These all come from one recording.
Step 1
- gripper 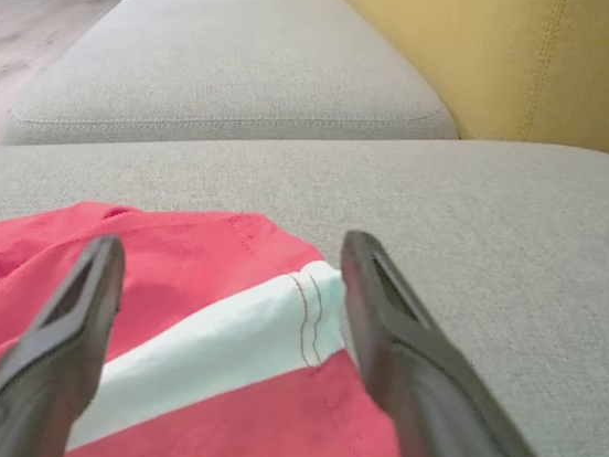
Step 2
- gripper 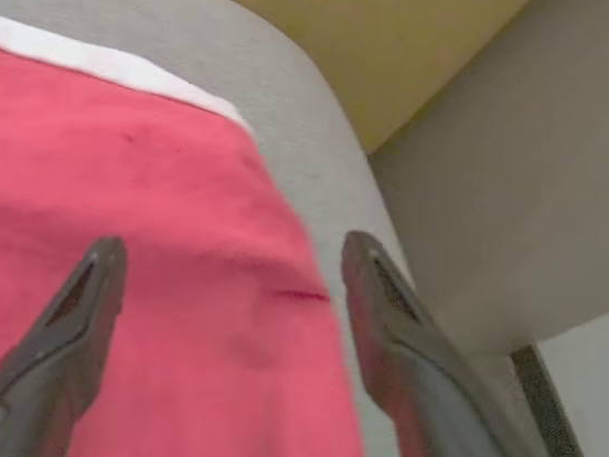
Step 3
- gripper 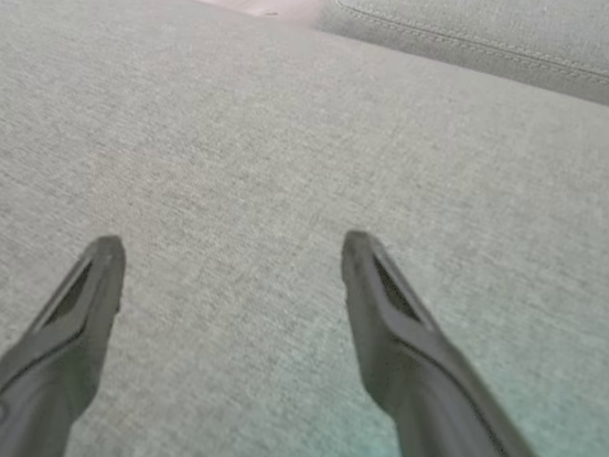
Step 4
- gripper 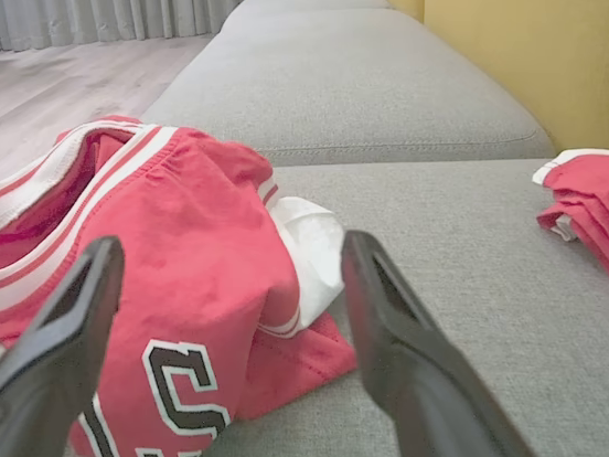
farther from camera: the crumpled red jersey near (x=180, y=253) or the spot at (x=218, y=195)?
spot at (x=218, y=195)

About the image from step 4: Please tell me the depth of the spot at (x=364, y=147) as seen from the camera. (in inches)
25.8

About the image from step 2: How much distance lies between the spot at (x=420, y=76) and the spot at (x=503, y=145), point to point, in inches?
3.9

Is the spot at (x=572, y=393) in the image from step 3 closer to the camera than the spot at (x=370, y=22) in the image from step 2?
Yes.

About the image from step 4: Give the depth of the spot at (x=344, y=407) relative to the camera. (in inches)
9.5

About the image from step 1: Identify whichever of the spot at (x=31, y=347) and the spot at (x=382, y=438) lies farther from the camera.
spot at (x=382, y=438)

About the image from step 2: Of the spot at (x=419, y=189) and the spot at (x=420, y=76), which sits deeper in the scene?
spot at (x=419, y=189)

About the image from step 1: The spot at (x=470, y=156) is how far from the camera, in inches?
18.2

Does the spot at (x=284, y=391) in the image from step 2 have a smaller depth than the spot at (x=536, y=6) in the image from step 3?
Yes.

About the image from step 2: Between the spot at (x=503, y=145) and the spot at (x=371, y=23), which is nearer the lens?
spot at (x=371, y=23)

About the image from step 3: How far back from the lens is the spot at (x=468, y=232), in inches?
6.5

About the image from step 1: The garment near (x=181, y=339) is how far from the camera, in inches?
7.1

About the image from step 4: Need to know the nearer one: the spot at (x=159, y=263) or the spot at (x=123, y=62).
spot at (x=159, y=263)

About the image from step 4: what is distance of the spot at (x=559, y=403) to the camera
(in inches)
9.7

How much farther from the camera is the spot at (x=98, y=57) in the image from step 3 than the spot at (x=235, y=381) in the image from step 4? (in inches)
1.3

